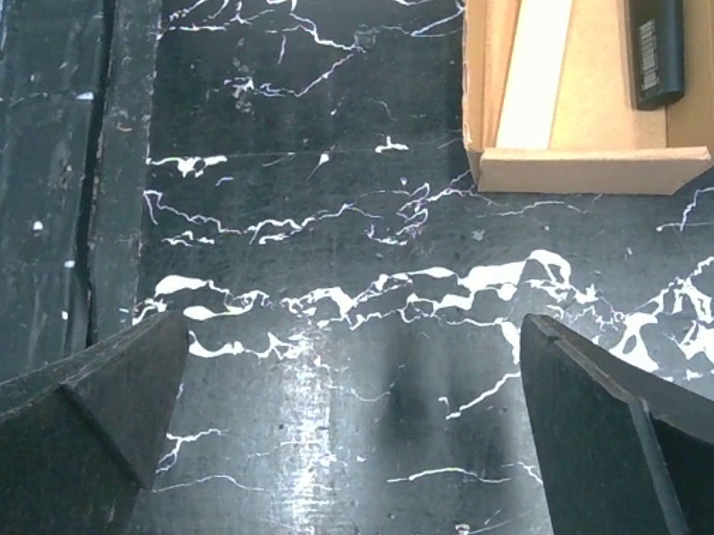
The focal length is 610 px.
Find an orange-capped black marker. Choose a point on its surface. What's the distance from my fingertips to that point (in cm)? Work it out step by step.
Where the fingertips would meet: at (348, 327), depth ≈ 14.9 cm
Orange-capped black marker: at (659, 16), depth ≈ 28.1 cm
Ahead = object depth - fingertip depth = 28.1 - 14.9 = 13.2 cm
Right of the fingertips ≈ 13.7 cm
Down from the fingertips ≈ -12.8 cm
Straight-line distance = sqrt(ahead^2 + right^2 + down^2) = sqrt(13.2^2 + 13.7^2 + (-12.8)^2) = 22.9 cm
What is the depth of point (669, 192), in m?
0.283
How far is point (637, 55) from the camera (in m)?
0.289
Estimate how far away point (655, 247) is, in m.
0.282
